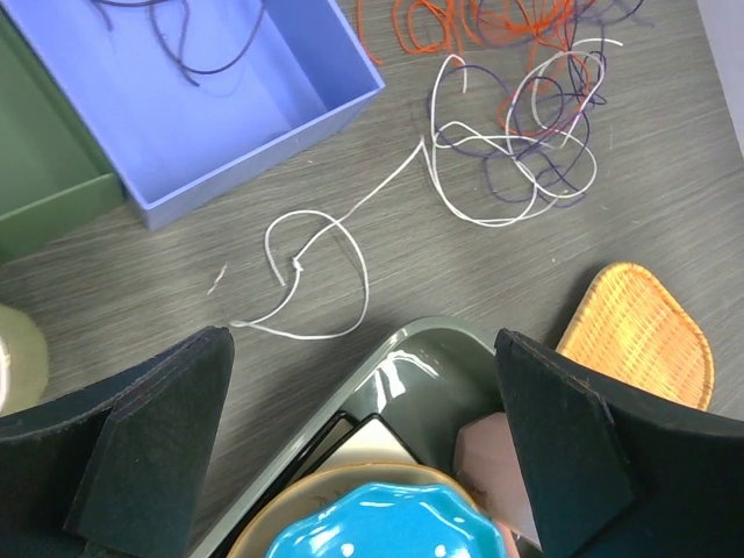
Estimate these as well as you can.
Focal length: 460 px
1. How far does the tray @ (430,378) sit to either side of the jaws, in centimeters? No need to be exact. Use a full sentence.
Centering the tool tip on the tray @ (430,378) calls for a sideways translation of 5cm right.
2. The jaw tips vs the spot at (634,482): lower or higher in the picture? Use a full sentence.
The jaw tips are higher in the picture.
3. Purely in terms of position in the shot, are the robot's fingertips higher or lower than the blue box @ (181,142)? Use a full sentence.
In the shot, the robot's fingertips appear lower than the blue box @ (181,142).
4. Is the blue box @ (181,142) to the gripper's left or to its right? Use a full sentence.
Horizontally, the blue box @ (181,142) is offset from the gripper to the left.
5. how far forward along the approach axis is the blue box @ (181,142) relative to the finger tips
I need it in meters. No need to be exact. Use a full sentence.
The approach depth from the fingertips to the blue box @ (181,142) is about 0.19m.
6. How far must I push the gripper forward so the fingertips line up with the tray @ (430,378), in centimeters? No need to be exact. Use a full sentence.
The fingertips would come level with the tray @ (430,378) after a forward move of 9cm.
